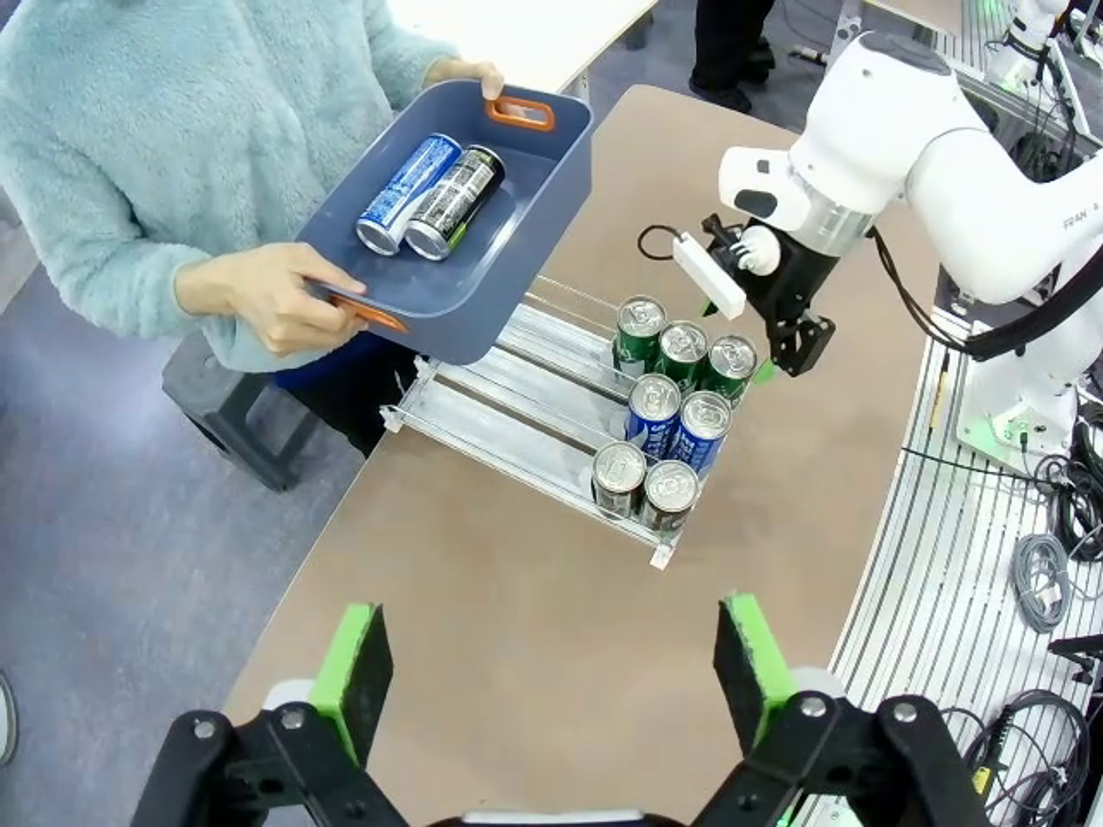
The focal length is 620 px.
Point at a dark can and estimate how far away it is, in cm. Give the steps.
Pixel: (683, 343)
Edges: (659, 349), (702, 363)
Span in the image = √((702 − 659)² + (363 − 349)²) = 45 px
Actual span ≈ 4.5 cm
Depth = focal length × actual span / span in the image = 620 × 4.5 / 45 = 62.0 cm
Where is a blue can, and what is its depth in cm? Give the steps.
Pixel: (707, 412)
Edges: (680, 421), (723, 440)
Span in the image = √((723 − 680)² + (440 − 421)²) = 47 px
Actual span ≈ 4.5 cm
Depth = focal length × actual span / span in the image = 620 × 4.5 / 47 = 59.4 cm
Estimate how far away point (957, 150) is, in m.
0.339
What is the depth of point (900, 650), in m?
0.725
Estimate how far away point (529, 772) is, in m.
0.589
